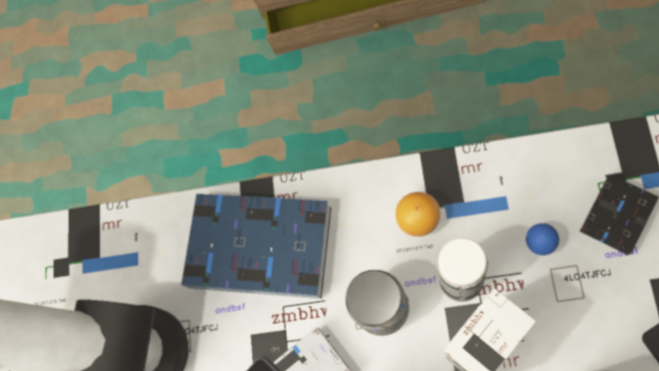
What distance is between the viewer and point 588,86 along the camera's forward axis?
6.288 feet

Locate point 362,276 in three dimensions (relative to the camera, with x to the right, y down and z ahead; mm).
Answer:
(43, 117, 895)

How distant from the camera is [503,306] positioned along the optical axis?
0.81m

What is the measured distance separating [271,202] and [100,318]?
28.7 cm

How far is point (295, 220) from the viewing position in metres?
1.01

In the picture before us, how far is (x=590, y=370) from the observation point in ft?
3.02

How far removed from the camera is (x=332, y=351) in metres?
0.96

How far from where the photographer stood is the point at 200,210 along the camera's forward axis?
104.5 centimetres

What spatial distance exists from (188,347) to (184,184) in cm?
107.0

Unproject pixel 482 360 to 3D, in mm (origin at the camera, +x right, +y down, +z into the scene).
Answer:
(176, 201, 795)

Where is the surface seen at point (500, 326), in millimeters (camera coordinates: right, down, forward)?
(198, 163, 803)

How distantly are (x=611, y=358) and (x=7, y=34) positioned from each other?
2.11 meters

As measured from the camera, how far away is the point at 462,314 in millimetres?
970

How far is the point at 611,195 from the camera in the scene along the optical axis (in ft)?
3.14

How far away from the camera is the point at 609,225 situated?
37.28 inches
